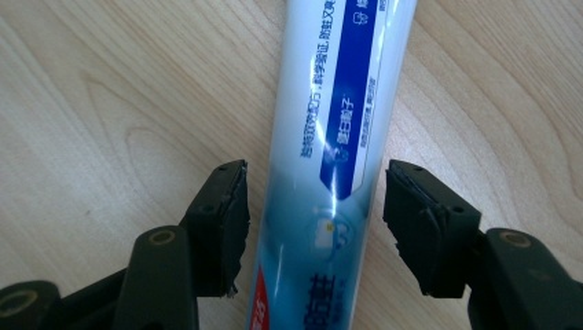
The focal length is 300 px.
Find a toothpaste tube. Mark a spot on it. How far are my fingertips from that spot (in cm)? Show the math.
Where the fingertips would meet: at (314, 182), depth ~ 11.2 cm
Toothpaste tube: at (347, 35), depth ~ 9.7 cm
Ahead = object depth - fingertip depth = 9.7 - 11.2 = -1.5 cm
Right of the fingertips ~ 0.9 cm
Down from the fingertips ~ -4.9 cm
Straight-line distance = sqrt(ahead**2 + right**2 + down**2) = sqrt((-1.5)**2 + 0.9**2 + (-4.9)**2) = 5.2 cm
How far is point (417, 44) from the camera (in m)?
0.124
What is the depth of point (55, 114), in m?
0.130
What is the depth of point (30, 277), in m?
0.133
